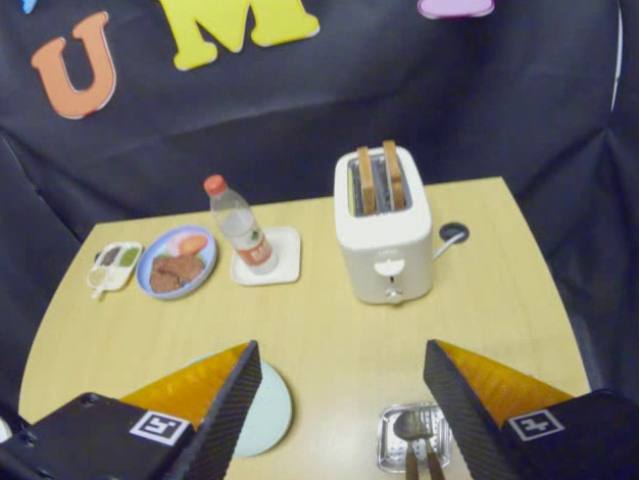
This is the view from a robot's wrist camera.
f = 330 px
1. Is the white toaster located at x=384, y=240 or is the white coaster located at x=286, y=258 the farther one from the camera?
The white coaster.
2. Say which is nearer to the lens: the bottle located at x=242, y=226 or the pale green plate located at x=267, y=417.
The pale green plate.
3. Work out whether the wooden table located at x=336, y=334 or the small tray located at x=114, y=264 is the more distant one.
The small tray.
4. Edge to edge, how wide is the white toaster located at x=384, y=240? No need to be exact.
12 cm.
